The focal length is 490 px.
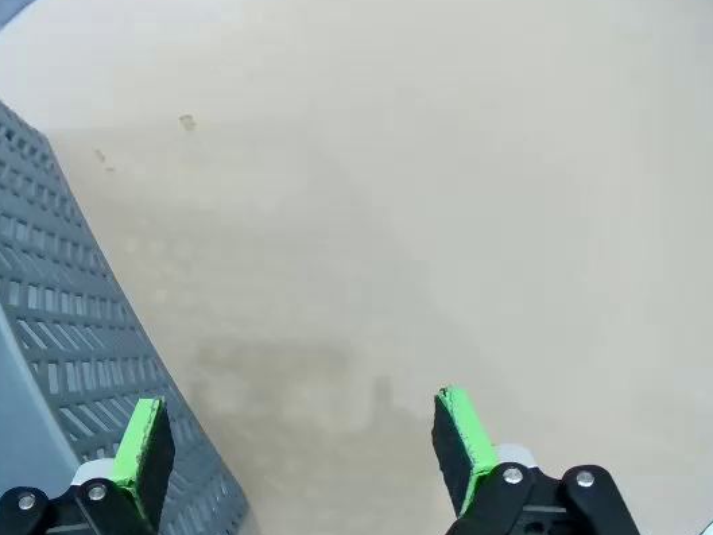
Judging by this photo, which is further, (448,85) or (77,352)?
(448,85)

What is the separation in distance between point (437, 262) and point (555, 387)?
0.095m

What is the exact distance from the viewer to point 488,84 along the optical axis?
0.265 metres

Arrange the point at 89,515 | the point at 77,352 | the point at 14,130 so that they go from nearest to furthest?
the point at 89,515
the point at 77,352
the point at 14,130

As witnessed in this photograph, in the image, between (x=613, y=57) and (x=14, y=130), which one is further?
(x=613, y=57)

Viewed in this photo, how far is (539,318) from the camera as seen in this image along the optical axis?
250 mm

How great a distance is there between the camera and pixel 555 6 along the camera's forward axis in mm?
272

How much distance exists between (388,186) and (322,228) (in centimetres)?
4.2

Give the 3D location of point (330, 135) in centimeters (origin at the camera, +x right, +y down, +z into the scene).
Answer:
(-1.3, -7.2, 26.1)

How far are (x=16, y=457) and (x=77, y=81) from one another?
0.247m

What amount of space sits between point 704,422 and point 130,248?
14.30 inches

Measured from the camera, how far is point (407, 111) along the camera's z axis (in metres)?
0.263

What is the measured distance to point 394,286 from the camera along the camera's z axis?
252 millimetres

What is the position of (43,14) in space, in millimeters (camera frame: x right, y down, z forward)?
(-230, -191, 277)

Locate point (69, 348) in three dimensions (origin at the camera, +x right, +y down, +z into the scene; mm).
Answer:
(-106, 30, 158)

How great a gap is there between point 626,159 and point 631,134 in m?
0.019

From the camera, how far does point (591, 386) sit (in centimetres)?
24.5

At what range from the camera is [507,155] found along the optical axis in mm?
260

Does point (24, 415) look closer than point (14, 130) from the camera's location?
No

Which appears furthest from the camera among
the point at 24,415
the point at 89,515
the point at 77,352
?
the point at 24,415

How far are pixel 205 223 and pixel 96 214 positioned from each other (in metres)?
0.070

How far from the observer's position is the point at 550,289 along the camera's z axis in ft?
0.824

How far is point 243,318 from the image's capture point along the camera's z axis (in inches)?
9.87
